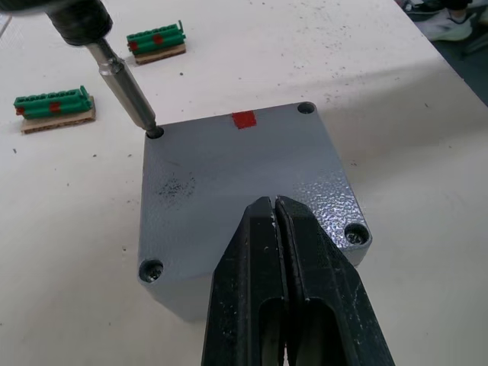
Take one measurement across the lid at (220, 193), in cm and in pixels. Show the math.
True size ≈ 7.7 cm
Endpoints: (141, 201), (347, 182)
Apparent size = sqrt((347 - 141)^2 + (201 - 182)^2) = 207 px
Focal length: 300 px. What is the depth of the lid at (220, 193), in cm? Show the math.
Depth = focal length * true size / apparent size = 300 * 7.7 / 207 = 11.2 cm
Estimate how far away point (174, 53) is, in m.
0.258
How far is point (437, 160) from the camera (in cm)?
18.6
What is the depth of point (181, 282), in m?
0.094
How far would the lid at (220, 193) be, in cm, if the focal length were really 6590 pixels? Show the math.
Depth = focal length * true size / apparent size = 6590 * 7.7 / 207 = 245.1 cm
